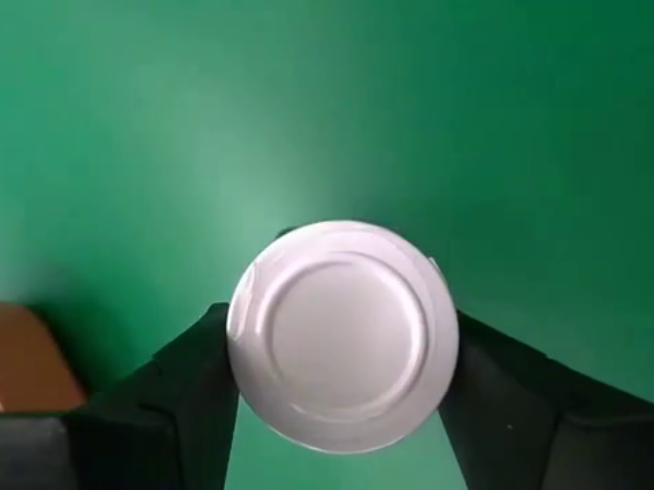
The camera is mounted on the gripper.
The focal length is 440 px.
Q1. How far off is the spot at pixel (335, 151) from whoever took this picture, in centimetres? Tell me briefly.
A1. The range from the camera to the spot at pixel (335, 151) is 19.9 centimetres.

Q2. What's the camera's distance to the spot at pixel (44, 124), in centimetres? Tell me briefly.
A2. The spot at pixel (44, 124) sits 22.6 centimetres from the camera.

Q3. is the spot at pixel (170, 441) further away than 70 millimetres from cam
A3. no

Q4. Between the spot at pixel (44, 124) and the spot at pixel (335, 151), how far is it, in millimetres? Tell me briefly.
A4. Between the spot at pixel (335, 151) and the spot at pixel (44, 124), the distance is 161 millimetres.

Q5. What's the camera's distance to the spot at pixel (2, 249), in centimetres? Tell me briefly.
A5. Along the camera's viewing axis, the spot at pixel (2, 249) is 23.6 centimetres out.

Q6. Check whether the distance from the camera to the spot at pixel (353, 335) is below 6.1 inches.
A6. yes

